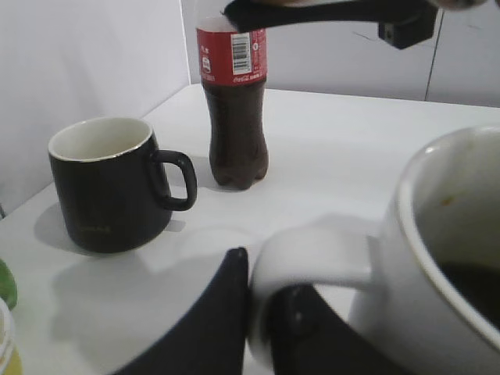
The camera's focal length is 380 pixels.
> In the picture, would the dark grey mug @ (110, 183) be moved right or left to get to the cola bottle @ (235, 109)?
right
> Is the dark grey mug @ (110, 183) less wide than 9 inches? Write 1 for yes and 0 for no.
1
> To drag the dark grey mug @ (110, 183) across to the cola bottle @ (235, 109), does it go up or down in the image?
up
